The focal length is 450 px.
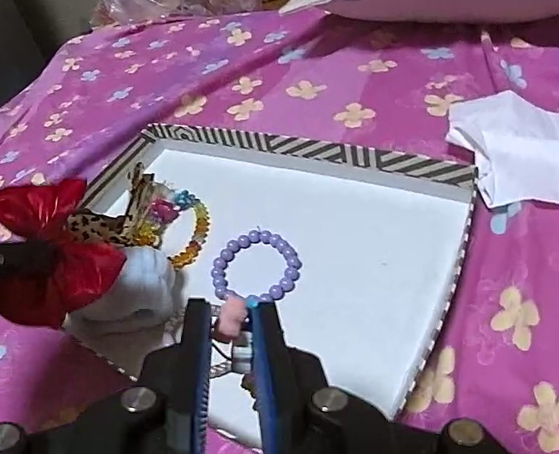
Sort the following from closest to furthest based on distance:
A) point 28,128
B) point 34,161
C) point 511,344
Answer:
point 511,344 → point 34,161 → point 28,128

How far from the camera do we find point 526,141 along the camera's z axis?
0.315m

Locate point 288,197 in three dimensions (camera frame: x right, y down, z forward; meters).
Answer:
(0.008, -0.024, 0.367)

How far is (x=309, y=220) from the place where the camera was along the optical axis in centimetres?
34.2

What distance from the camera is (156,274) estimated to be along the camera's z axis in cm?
29.5

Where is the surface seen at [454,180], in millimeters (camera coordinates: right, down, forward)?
(129, -32, 305)

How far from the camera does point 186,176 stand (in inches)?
16.57

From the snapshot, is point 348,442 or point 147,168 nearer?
point 348,442

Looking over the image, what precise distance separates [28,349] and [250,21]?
24.21 inches

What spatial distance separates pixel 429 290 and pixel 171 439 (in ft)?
0.767

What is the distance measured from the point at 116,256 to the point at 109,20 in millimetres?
954

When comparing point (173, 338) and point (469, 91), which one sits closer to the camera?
point (173, 338)

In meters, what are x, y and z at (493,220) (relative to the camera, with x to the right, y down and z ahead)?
(0.159, -0.003, 0.300)

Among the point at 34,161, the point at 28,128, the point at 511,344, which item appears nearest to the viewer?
the point at 511,344

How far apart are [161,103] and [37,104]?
35.0 centimetres

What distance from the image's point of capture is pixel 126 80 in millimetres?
656

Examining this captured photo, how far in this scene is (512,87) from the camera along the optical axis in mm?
380

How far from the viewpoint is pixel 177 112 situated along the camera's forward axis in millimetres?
518

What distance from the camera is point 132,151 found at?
428mm

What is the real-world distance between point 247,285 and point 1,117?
67.3cm

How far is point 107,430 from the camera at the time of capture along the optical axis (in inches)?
2.68

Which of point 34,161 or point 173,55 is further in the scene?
point 173,55

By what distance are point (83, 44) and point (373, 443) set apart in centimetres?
95.8
